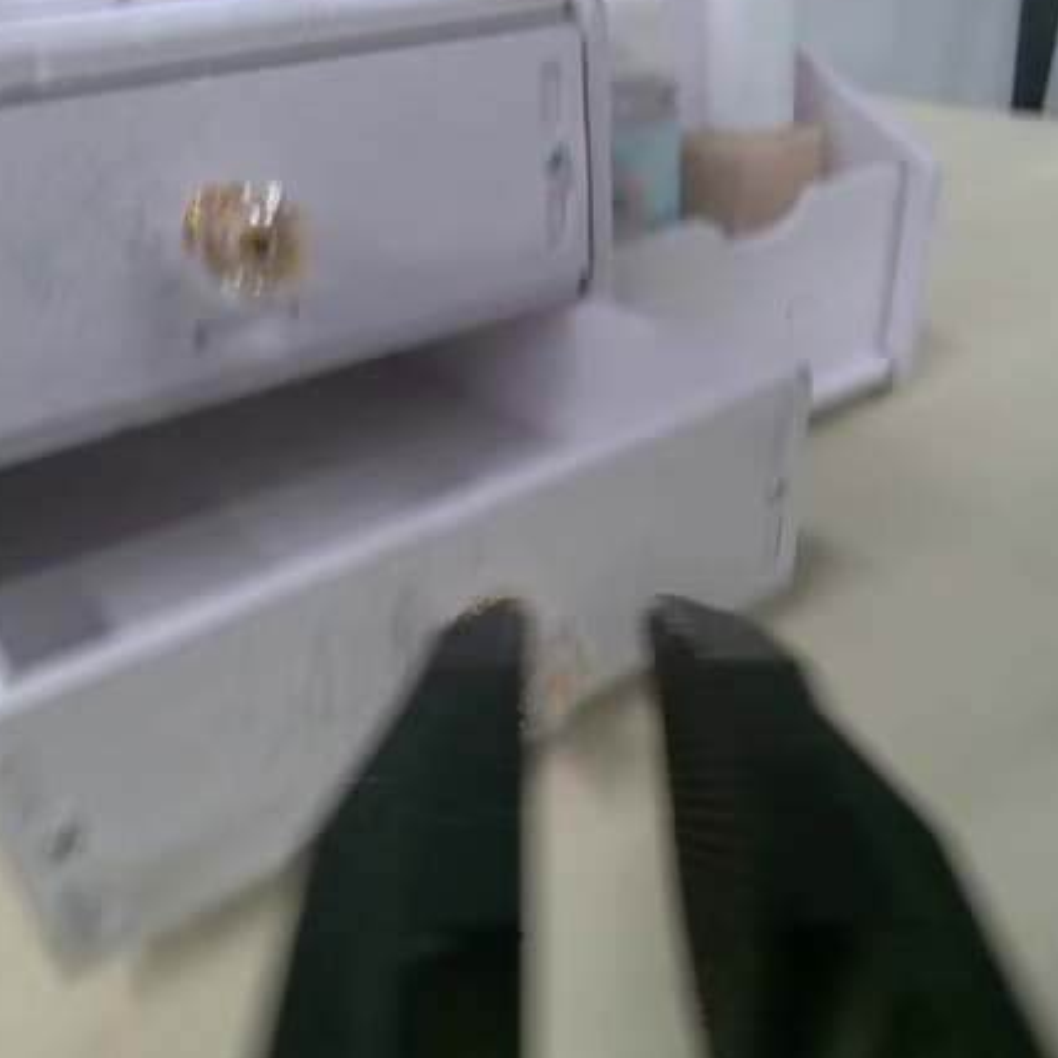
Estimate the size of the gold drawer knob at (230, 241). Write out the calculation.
True size ≈ 2.1 cm
Edges: (184, 241), (302, 241)
Size in pixels = 302 − 184 = 118 px
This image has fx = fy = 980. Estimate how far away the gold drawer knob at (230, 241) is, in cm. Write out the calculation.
Depth = focal length × true size ÷ size in pixels = 980 × 2.1 ÷ 118 = 17.4 cm
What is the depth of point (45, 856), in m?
0.132
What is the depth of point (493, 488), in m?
0.154
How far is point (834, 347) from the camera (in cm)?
28.3
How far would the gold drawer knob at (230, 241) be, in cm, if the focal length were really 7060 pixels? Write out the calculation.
Depth = focal length × true size ÷ size in pixels = 7060 × 2.1 ÷ 118 = 125.6 cm
